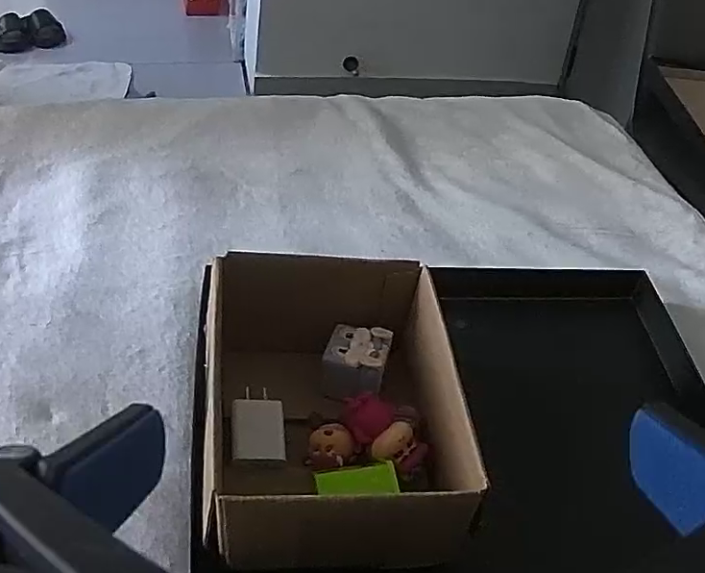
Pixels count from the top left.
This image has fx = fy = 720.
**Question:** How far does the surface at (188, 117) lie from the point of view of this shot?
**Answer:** Along the camera's viewing axis, the surface at (188, 117) is 31.1 inches out.

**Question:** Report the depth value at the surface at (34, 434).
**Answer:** The estimated depth of the surface at (34, 434) from the camera is 17.1 inches.

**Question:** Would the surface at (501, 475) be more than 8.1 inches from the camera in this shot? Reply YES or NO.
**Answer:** YES.

